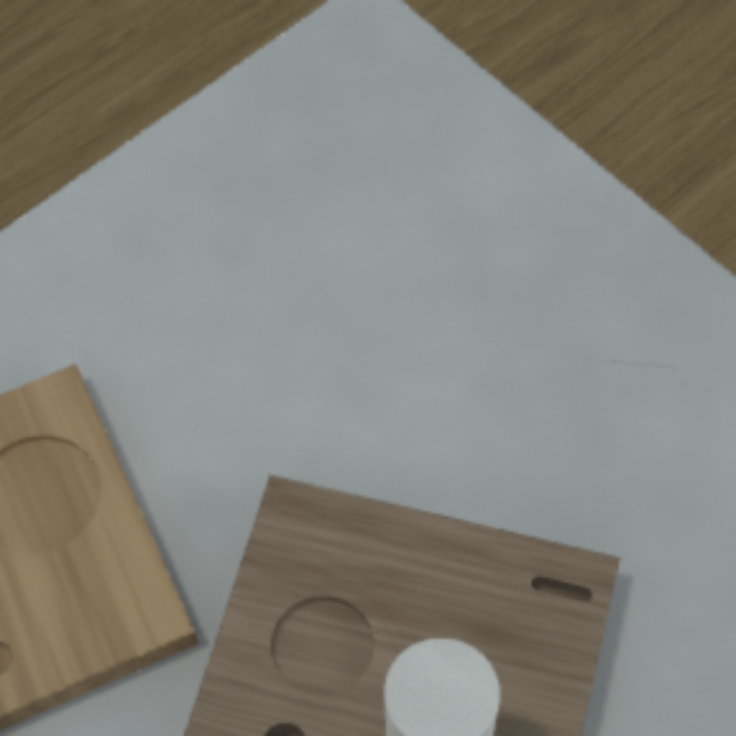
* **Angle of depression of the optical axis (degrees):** 60
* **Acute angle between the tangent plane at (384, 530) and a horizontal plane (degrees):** 0
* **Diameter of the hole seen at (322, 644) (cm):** 3
